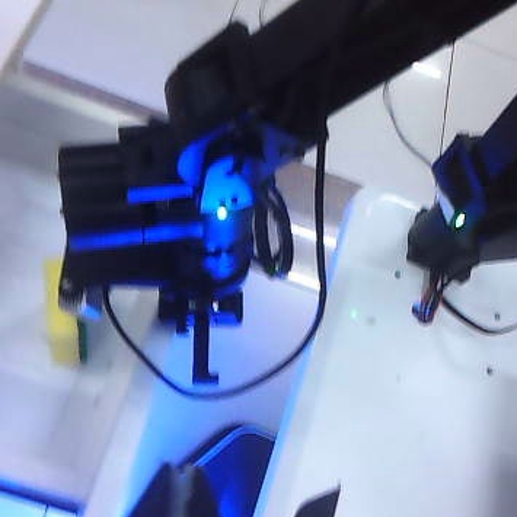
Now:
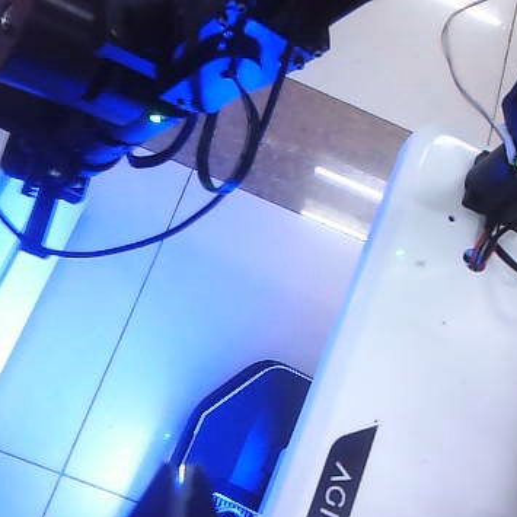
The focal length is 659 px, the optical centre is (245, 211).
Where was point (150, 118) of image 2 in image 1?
moved
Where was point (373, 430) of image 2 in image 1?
[337, 491]
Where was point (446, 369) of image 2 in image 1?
[403, 424]
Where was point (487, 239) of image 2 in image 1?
[432, 292]
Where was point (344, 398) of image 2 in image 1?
[306, 463]
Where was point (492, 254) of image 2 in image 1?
[439, 305]
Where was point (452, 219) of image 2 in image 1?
[398, 275]
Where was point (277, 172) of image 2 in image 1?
hidden
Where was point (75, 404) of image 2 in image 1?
hidden
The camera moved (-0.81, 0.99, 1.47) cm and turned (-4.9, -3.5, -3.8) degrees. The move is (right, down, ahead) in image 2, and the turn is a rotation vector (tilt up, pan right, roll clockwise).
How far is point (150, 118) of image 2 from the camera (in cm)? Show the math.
Same point in image 1: it moved, so can't triangulate
Estimated depth ~ 35.5 cm
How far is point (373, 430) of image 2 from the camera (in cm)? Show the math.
Same point in image 1: (337, 491)
Lens distortion: small
With the camera's turn undone = (337, 491) rotated by (4.9, 3.5, 3.8) degrees = (358, 436)
Disparity in x = 358 - 373 = -15 px
Pixels from centre = 358 - 245 = 113 px
Depth = (focal length * move right - pixels from centre * move ahead) / disparity = (659 * (-0.81) - 113 * 1.47) / (-15) = (-533.79 - 166.11) / (-15) = -699.9 / (-15) = 46.7 cm
